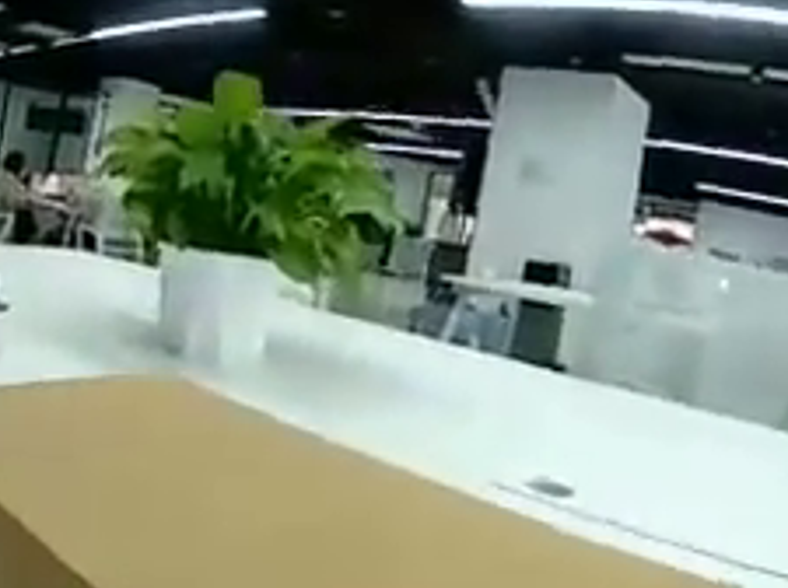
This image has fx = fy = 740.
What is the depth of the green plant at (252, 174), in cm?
84.9
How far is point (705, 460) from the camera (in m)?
0.755
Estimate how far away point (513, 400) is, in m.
0.914
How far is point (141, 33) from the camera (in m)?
5.062
